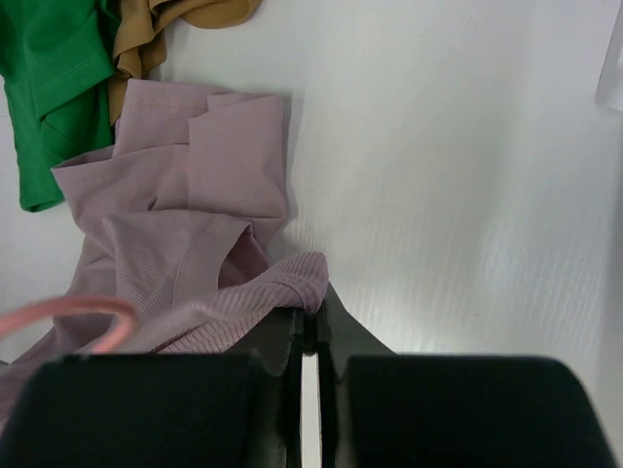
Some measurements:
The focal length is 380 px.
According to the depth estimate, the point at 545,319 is 0.239 m from the camera.
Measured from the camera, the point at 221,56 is 0.301 m away.
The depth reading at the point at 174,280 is 0.252 m.
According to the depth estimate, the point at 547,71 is 0.230 m from the camera.
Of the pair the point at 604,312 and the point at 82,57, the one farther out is the point at 82,57.
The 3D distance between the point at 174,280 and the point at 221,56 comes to 0.180 m.
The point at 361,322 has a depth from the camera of 0.278 m.
